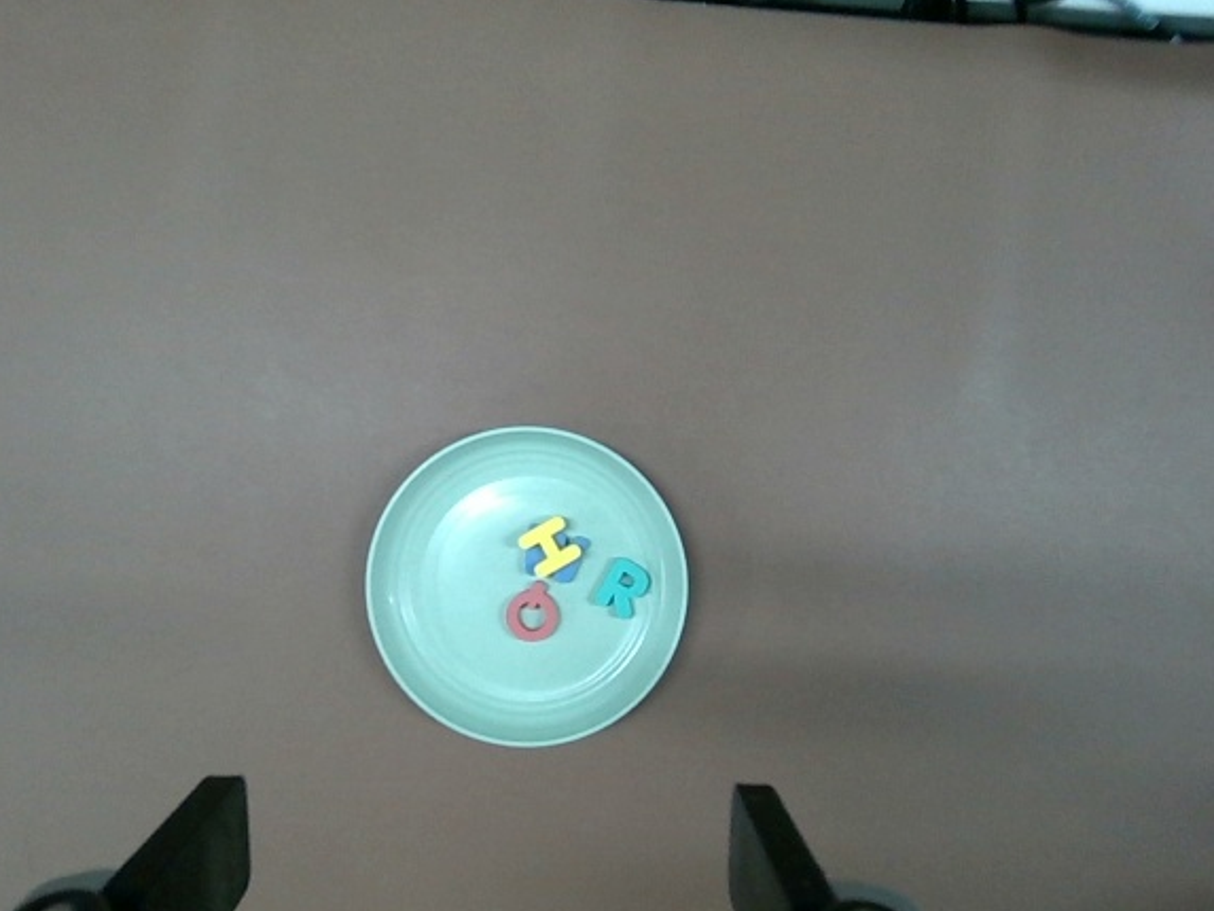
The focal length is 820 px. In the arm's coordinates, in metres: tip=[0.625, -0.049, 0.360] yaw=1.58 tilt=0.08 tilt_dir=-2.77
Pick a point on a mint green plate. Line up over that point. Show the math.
Mint green plate: pixel (443, 562)
Going straight down, the gripper lands at: (545, 605)
Offset right in the image ≈ -0.065 m
Offset up in the image ≈ 0.028 m
Image right, in the arm's axes = (cos(yaw), sin(yaw)) = (cos(1.58), sin(1.58)) = (-0.009, 1.000)
Image up, in the arm's axes = (-sin(yaw), cos(yaw)) = (-1.000, -0.009)
Move = offset right × image right + offset up × image up = -0.065 × (-0.009, 1.000) + 0.028 × (-1.000, -0.009) = (-0.027, -0.065) m
New position = tip + move = (0.625, -0.049) + (-0.027, -0.065) = (0.598, -0.114) m
Distance to move = √((-0.027)² + (-0.065)²) = 0.070 m
Already lined up (within 0.02 m)? 0.070 ≥ 0.02, so no
